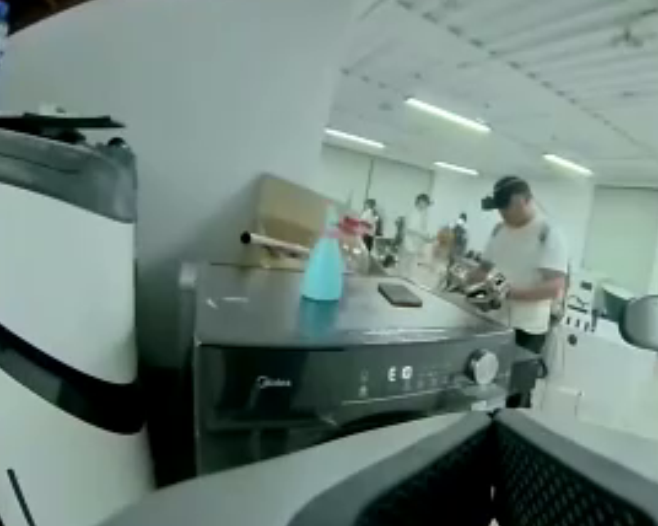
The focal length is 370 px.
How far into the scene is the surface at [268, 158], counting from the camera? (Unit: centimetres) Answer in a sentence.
The camera is separated from the surface at [268, 158] by 199.6 cm.
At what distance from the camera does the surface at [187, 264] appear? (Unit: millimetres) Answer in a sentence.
The range from the camera to the surface at [187, 264] is 1929 mm.
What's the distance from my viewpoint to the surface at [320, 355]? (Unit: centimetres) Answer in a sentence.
The surface at [320, 355] lies at roughly 57.6 cm from the camera.
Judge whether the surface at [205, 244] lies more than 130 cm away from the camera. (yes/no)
Yes
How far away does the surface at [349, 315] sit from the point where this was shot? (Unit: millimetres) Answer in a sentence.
Measured from the camera, the surface at [349, 315] is 745 mm away.
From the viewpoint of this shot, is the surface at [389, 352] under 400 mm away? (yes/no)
No
